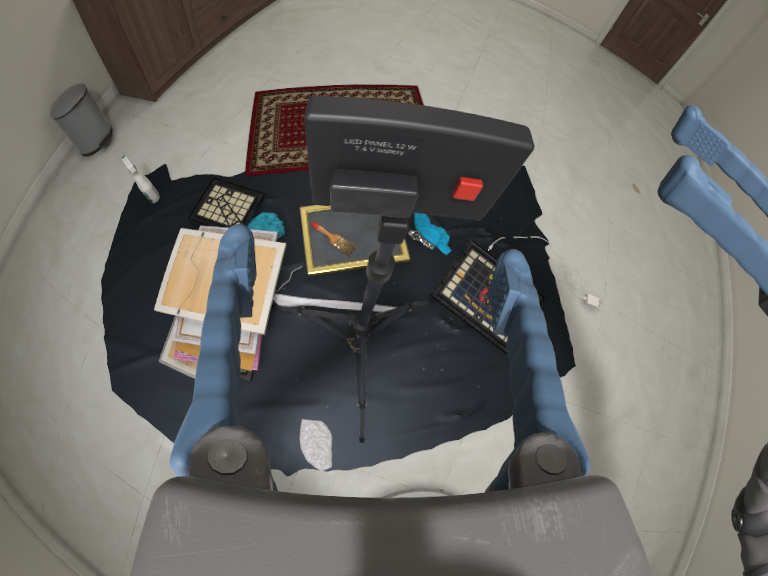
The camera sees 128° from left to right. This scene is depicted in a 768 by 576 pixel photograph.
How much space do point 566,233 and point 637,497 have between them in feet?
4.584

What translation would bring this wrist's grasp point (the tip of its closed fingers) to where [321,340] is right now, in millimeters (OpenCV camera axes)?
(-223, 204, 1045)

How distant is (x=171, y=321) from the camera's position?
3.810 feet

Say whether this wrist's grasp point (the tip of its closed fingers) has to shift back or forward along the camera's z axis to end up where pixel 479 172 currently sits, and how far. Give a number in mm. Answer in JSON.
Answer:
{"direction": "forward", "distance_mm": 83}

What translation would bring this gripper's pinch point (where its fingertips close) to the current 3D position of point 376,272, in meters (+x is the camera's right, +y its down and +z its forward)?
(-0.007, -0.008, 0.295)

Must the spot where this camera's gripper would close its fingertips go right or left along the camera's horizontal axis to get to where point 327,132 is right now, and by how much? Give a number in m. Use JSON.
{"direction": "left", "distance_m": 0.036}

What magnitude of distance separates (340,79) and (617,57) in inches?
118.51

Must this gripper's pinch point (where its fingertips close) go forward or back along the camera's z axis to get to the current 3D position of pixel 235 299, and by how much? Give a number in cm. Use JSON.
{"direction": "back", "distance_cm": 5.7}

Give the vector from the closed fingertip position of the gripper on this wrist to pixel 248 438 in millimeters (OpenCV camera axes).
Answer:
(-27, 48, -108)

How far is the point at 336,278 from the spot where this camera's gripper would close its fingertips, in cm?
113.7

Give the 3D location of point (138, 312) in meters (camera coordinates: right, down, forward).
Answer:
(-1.000, 0.100, 1.150)

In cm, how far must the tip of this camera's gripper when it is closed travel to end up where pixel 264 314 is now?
102.8

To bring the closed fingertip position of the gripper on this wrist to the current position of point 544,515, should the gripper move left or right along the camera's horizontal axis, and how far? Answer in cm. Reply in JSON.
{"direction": "right", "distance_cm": 3.3}

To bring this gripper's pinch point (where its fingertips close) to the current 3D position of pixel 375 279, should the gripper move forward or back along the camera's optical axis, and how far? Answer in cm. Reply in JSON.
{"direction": "forward", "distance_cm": 31.7}

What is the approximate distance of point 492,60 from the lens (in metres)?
1.913

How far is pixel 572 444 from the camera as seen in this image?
3.07 inches

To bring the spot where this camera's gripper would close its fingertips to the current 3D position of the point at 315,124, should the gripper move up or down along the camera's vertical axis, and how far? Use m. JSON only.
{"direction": "up", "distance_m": 0.098}

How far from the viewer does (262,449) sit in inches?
2.62

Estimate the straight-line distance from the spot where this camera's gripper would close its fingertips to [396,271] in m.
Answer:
1.165

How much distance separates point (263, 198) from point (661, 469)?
2.365 meters
